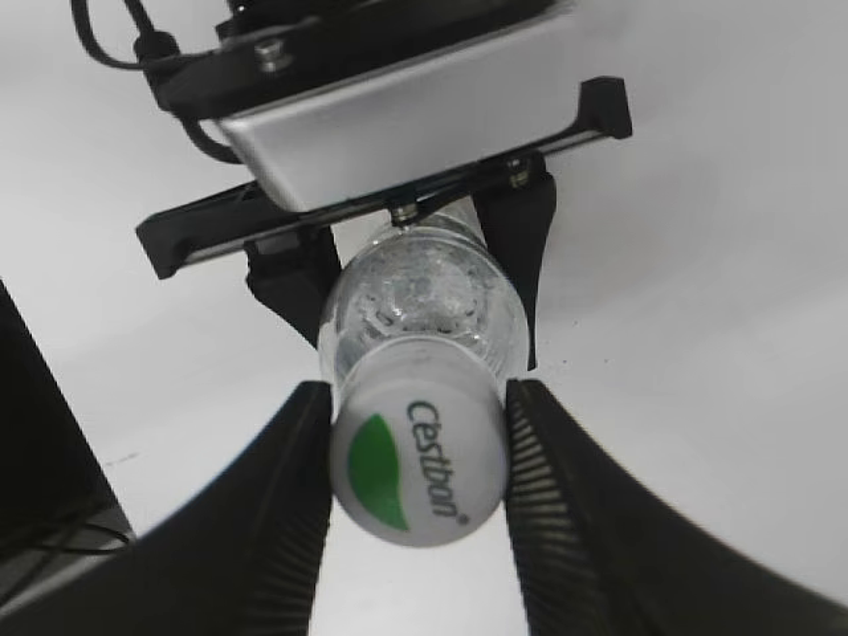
Input: Camera-frame coordinates of the bottle (x right, y down, z forward), in centimetres?
Output: (0.3, 2.9, 10.5)
